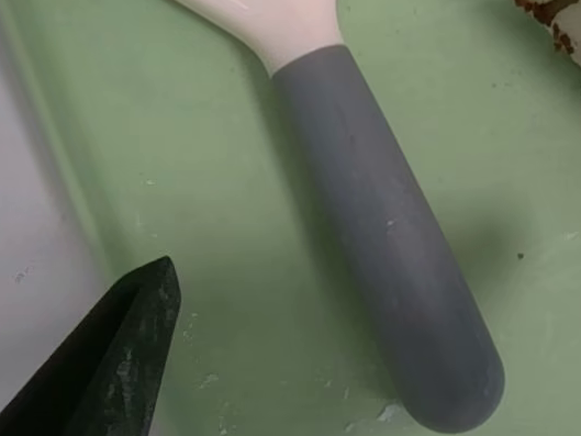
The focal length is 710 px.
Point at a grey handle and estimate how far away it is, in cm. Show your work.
Position in the image: (426, 320)
Edges: (313, 51), (470, 429)
Apparent size = √((470 − 313)² + (429 − 51)²) = 409 px
Real size ≈ 8.5 cm
Depth = focal length × real size / apparent size = 710 × 8.5 / 409 = 14.8 cm
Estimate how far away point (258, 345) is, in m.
0.16
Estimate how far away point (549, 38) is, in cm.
16.3
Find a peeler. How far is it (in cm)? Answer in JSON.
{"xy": [276, 12], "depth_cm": 14.4}
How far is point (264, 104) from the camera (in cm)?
15.6
